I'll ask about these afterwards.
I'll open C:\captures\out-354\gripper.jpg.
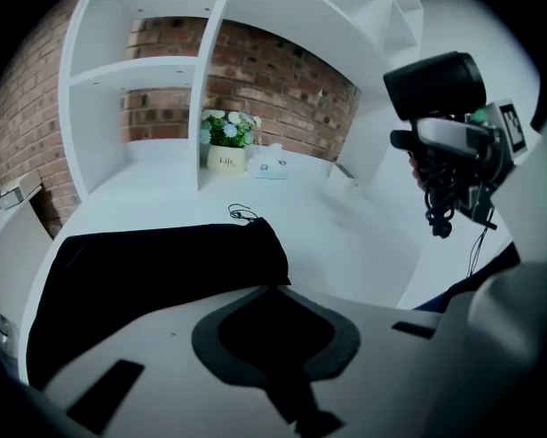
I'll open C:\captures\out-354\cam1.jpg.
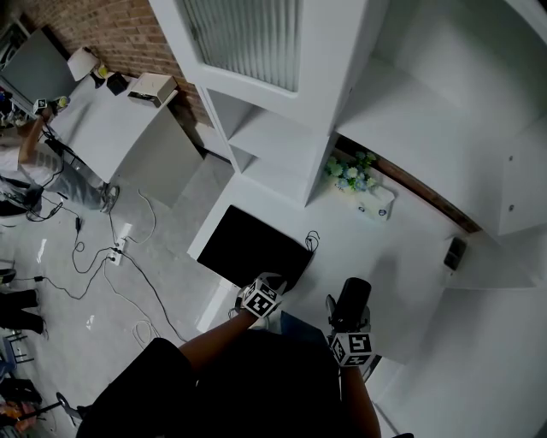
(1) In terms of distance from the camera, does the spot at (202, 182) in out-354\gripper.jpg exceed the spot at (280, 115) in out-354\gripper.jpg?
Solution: No
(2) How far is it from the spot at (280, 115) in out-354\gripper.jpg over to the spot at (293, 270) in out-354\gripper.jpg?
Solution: They're about 60.7 centimetres apart.
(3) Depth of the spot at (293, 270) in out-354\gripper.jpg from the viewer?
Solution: Somewhere near 19.3 centimetres.
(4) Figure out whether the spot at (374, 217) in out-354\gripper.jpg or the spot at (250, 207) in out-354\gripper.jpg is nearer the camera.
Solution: The spot at (250, 207) in out-354\gripper.jpg is closer to the camera.
